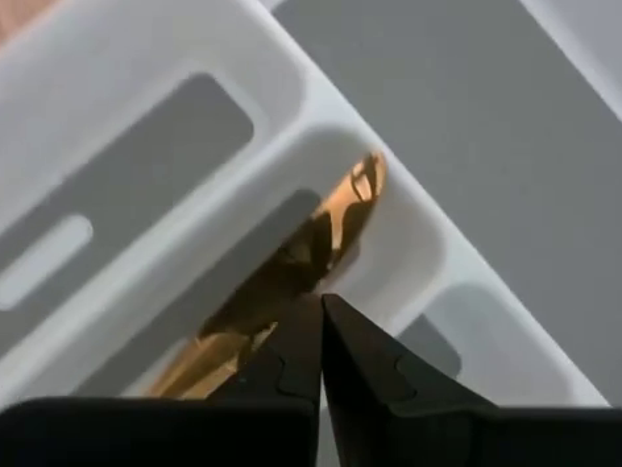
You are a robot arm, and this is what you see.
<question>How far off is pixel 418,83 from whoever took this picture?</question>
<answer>~17.0 centimeters</answer>
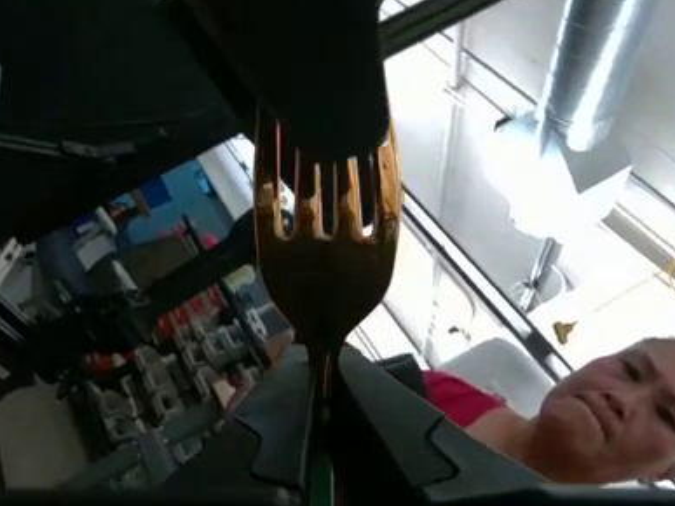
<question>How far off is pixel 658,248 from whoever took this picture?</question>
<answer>~293.6 centimeters</answer>
